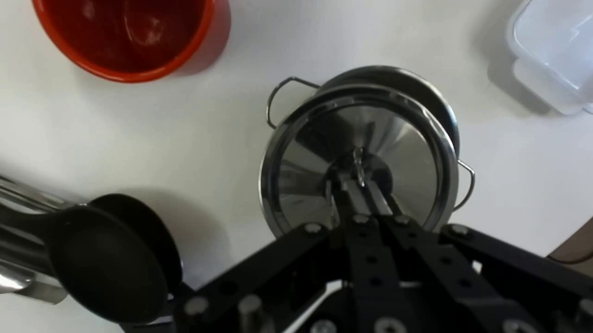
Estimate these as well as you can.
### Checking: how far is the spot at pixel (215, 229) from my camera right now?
The camera is 28.5 cm from the spot at pixel (215, 229).

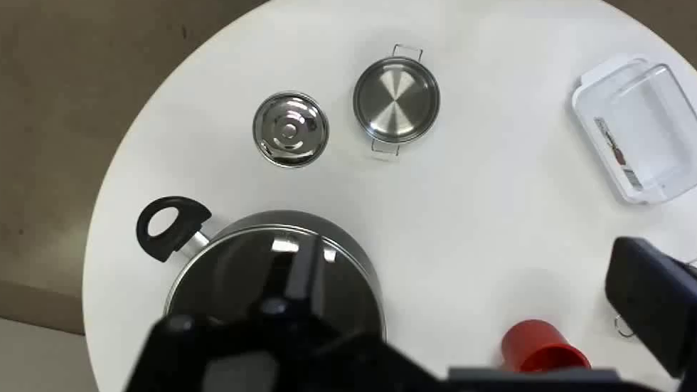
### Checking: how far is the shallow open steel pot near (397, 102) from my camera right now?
The camera is 62.6 cm from the shallow open steel pot near (397, 102).

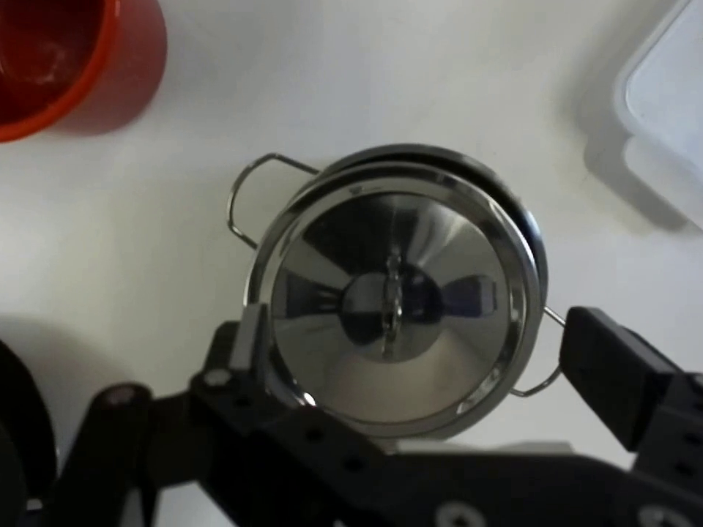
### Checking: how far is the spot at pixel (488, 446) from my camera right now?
The camera is 27.2 cm from the spot at pixel (488, 446).

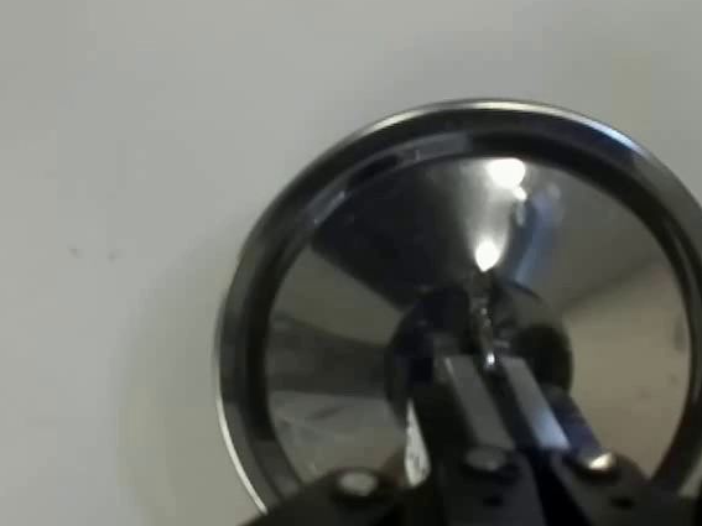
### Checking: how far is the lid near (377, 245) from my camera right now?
The camera is 18.5 cm from the lid near (377, 245).

